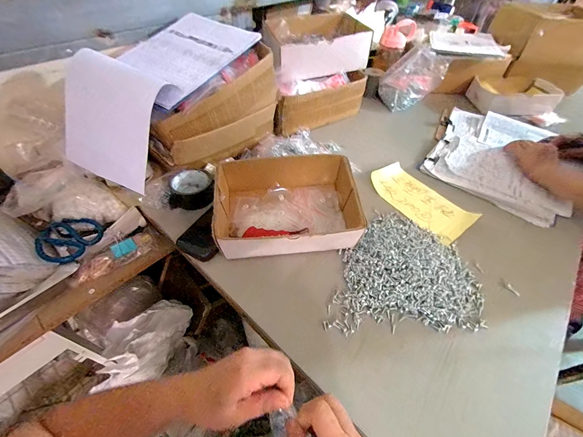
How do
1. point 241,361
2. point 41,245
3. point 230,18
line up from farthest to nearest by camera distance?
1. point 230,18
2. point 41,245
3. point 241,361

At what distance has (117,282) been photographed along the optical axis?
0.553 metres

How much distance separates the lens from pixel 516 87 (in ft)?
3.454

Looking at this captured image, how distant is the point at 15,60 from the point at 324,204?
0.690m

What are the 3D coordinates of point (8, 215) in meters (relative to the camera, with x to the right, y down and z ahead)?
(-0.597, -0.006, 0.549)

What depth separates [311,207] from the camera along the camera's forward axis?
1.777 ft

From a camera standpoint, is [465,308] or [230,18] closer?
[465,308]

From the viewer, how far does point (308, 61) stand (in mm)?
750

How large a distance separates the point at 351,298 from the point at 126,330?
2.084ft

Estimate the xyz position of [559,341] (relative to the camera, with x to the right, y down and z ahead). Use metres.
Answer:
(0.417, 0.192, 0.404)

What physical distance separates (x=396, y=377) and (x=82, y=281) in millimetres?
603

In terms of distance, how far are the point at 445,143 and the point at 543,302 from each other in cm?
48.6

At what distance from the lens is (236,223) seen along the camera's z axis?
519mm

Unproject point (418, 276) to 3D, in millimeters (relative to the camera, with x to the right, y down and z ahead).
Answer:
(213, 97, 435)

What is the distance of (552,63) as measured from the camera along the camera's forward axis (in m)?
0.978

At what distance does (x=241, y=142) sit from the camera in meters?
0.686

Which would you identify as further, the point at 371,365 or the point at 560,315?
the point at 560,315

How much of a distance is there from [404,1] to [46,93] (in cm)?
240.9

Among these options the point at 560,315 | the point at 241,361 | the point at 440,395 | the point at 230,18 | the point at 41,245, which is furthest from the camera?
the point at 230,18

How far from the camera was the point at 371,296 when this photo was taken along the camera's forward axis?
1.447 ft

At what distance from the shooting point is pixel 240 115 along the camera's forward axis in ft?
2.030

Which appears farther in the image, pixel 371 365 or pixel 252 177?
pixel 252 177

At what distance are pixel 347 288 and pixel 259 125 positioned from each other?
486 mm
